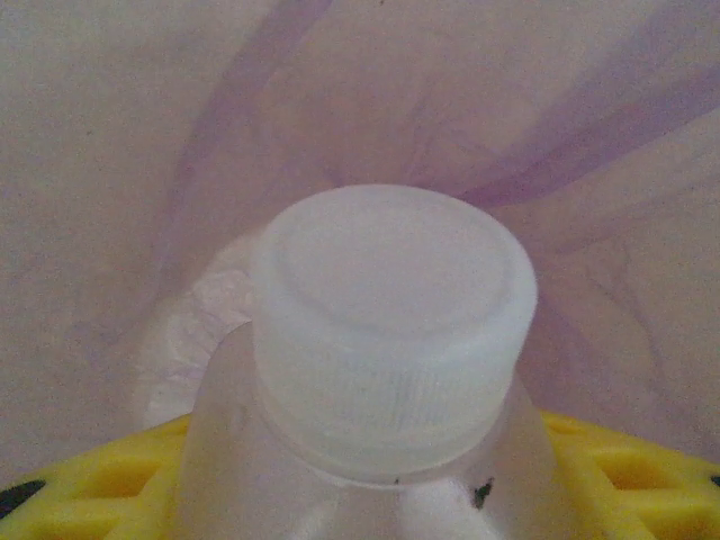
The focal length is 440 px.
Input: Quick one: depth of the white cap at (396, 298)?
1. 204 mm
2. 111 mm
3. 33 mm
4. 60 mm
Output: 4.
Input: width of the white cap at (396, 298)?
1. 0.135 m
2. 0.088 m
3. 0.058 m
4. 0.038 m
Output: 4.
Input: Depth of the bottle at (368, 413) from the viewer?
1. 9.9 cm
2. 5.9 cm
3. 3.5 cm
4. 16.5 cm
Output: 2.
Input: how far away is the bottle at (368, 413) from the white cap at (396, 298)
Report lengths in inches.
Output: 0.6 in.
